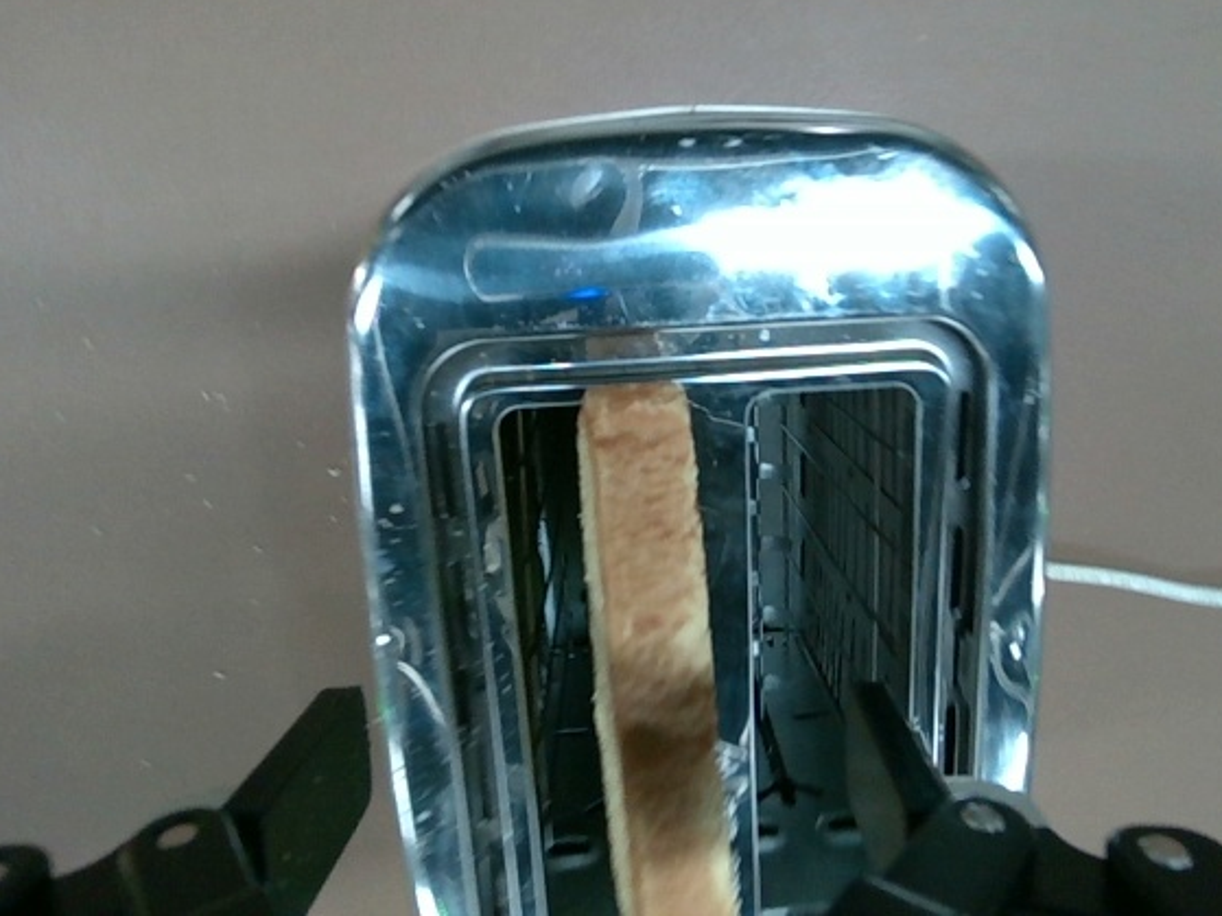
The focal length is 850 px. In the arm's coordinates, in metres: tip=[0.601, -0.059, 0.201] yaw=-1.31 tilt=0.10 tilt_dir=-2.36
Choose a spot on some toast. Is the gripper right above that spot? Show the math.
Toast: at (654, 591)
Spot straight below the gripper: (607, 702)
Gap right in the image ≈ 0.009 m
Gap up in the image ≈ 0.023 m
Image right, in the arm's axes = (cos(yaw), sin(yaw)) = (cos(-1.31), sin(-1.31)) = (0.258, -0.966)
Image up, in the arm's axes = (-sin(yaw), cos(yaw)) = (0.966, 0.258)
Move = gap right · image right + gap up · image up = 0.009 · (0.258, -0.966) + 0.023 · (0.966, 0.258) = (0.025, -0.003) m
Target = tip + move = (0.601, -0.059) + (0.025, -0.003) = (0.626, -0.062) m
Distance to move = √(0.025² + (-0.003)²) = 0.025 m
Lined up (within 0.02 m)? 0.025 ≥ 0.02, so no
